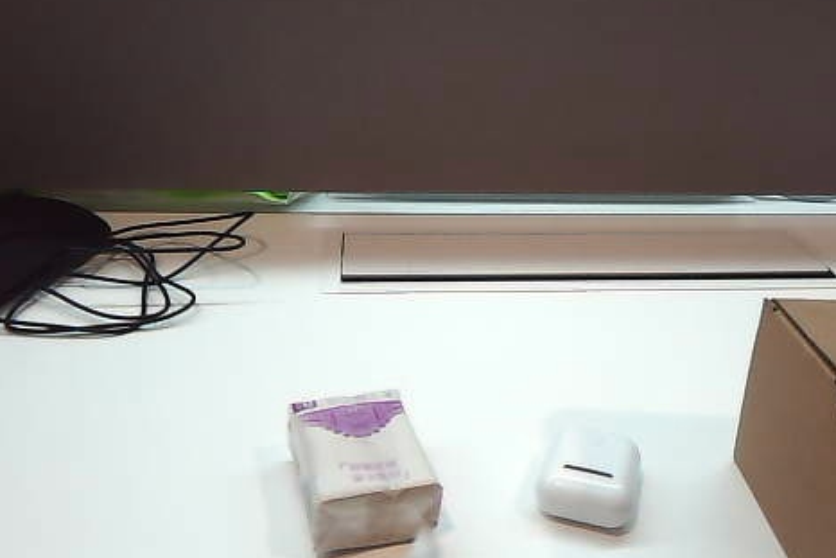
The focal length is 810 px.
Question: Is the width of the tissue pack above 4 centimetres?
Answer: yep

Question: Determine the distance from the small white case at (592, 478) to the tissue pack at (361, 470). No need to be exact. Say it as you would aloud.
Answer: ten centimetres

